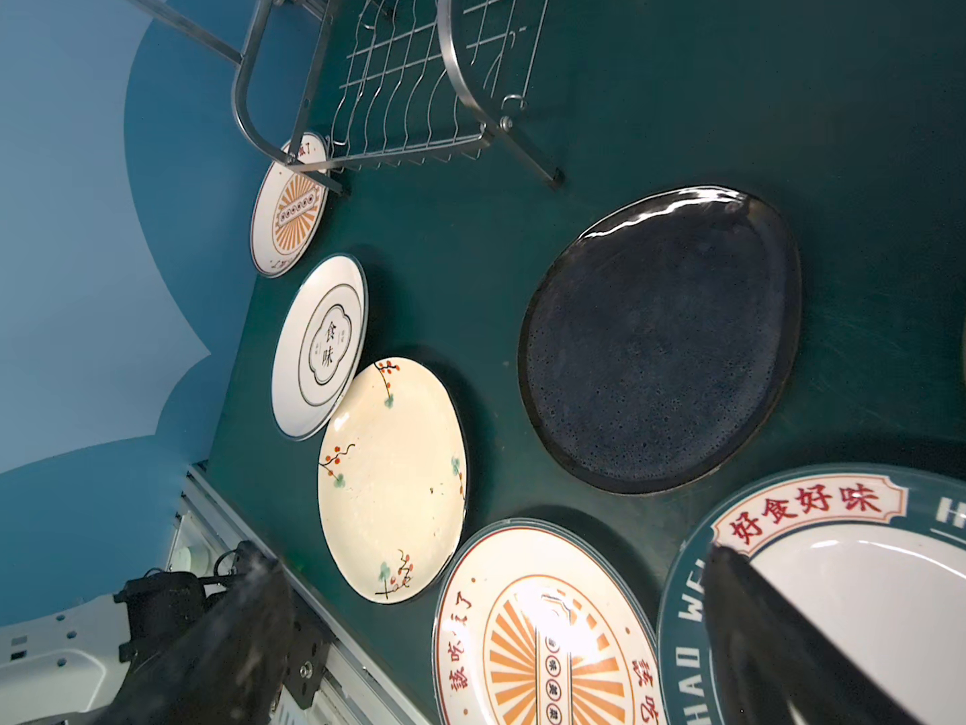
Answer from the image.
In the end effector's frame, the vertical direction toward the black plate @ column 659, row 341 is down.
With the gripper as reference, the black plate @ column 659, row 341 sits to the right.
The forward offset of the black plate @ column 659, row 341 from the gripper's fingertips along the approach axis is 19cm.
